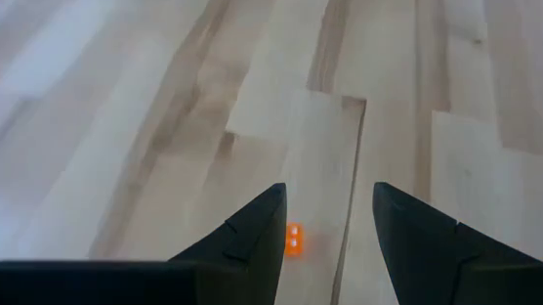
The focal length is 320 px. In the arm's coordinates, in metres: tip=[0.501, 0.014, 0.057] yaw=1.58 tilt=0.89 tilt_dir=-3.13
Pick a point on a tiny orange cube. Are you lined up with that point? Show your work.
Tiny orange cube: at (294, 239)
Going straight down, the gripper lands at: (322, 241)
Error right in the image ≈ -0.015 m
Error up in the image ≈ 0.001 m
Image right, in the arm's axes = (cos(yaw), sin(yaw)) = (cos(1.58), sin(1.58)) = (-0.009, 1.000)
Image up, in the arm's axes = (-sin(yaw), cos(yaw)) = (-1.000, -0.009)
Move = error right · image right + error up · image up = -0.015 · (-0.009, 1.000) + 0.001 · (-1.000, -0.009) = (-0.001, -0.015) m
Target = tip + move = (0.501, 0.014) + (-0.001, -0.015) = (0.500, -0.001) m
Length of the move = √((-0.001)² + (-0.015)²) = 0.015 m
Lined up (within 0.02 m)? 0.015 < 0.02, so yes
